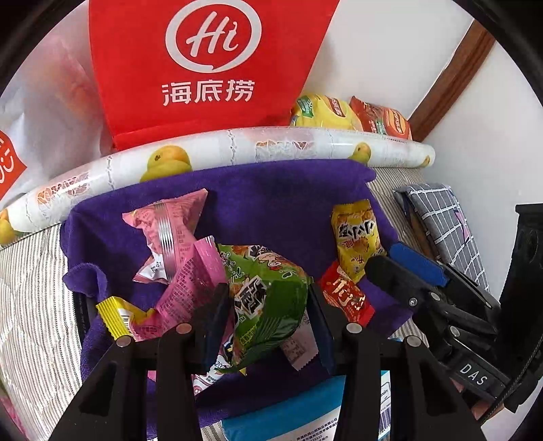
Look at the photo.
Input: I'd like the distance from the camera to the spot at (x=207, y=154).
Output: Looks like 18.1 cm.
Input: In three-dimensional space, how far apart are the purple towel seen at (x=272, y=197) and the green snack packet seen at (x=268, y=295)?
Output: Estimated: 15.5 cm.
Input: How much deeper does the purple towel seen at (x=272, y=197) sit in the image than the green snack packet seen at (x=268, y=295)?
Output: 13.9 cm more distance.
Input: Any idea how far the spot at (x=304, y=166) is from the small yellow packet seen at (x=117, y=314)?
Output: 23.0 cm
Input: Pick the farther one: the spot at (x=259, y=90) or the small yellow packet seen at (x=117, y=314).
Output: Looks like the spot at (x=259, y=90).
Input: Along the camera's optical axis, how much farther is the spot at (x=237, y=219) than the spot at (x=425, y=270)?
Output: The spot at (x=237, y=219) is farther by 7.4 cm.
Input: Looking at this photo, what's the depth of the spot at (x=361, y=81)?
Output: Roughly 31.2 cm.
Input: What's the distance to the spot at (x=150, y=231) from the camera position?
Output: It's about 13.6 cm away.
